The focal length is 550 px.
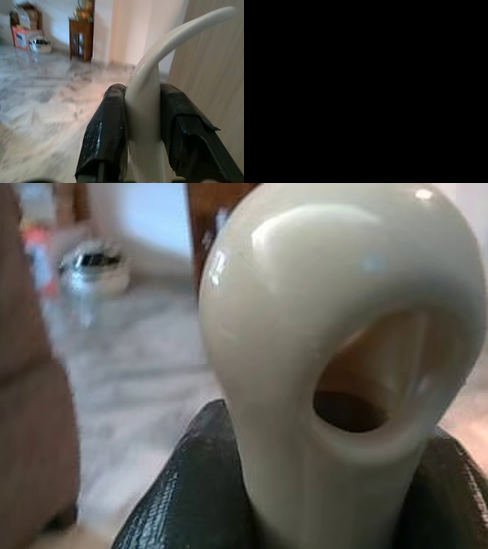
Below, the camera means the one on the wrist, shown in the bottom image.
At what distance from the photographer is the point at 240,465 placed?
70 millimetres

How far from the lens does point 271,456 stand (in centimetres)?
6.1

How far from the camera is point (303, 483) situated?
0.06m

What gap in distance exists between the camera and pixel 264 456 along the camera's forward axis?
61 millimetres

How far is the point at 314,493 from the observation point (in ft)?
0.20

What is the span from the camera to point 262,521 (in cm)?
6.7

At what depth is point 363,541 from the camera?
66 mm
